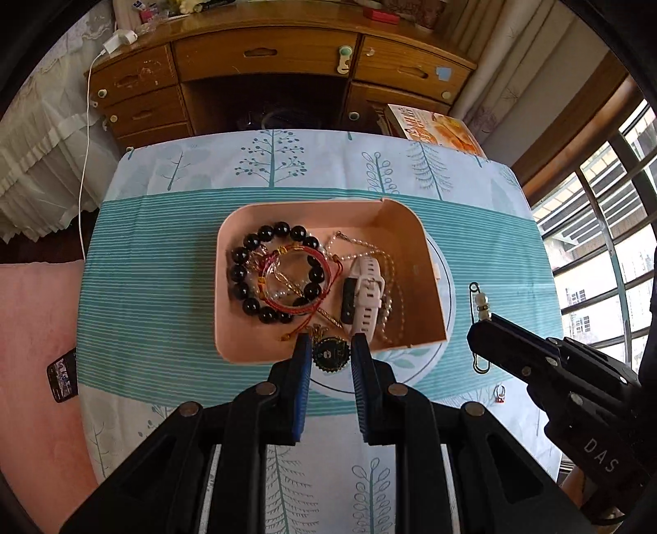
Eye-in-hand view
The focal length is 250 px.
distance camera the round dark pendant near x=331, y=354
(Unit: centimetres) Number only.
13
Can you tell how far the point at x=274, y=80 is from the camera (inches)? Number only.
22
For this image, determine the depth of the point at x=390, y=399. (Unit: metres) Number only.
0.08
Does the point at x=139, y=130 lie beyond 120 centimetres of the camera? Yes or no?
No
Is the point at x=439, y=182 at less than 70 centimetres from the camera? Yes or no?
Yes
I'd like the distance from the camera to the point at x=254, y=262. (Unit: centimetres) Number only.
22
